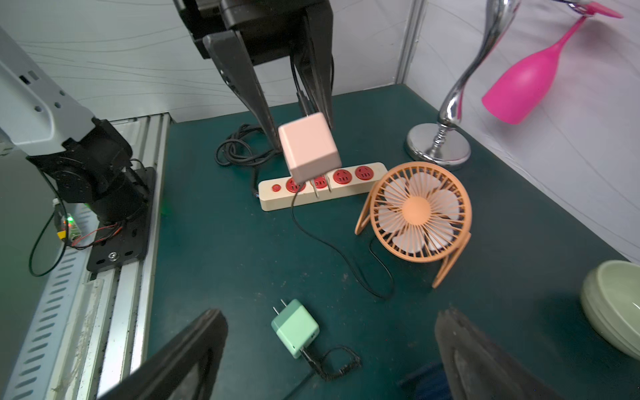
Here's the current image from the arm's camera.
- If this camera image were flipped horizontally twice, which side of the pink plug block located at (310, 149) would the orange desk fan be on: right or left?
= right
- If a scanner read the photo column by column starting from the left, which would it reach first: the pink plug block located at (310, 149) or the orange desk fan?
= the pink plug block
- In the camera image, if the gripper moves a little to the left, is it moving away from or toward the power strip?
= away from
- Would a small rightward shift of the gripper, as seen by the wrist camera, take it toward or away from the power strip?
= toward
